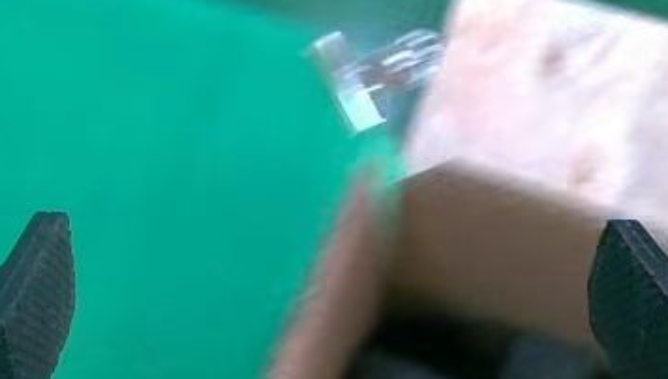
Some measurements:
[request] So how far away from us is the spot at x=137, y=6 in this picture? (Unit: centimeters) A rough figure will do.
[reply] 56 centimeters
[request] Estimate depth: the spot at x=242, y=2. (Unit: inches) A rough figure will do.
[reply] 22 inches
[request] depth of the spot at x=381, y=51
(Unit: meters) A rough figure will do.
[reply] 0.54 meters
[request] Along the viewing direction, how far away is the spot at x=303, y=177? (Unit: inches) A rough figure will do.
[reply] 20 inches
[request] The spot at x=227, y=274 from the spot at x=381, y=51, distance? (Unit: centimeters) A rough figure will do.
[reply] 18 centimeters
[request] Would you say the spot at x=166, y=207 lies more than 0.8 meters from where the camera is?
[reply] No
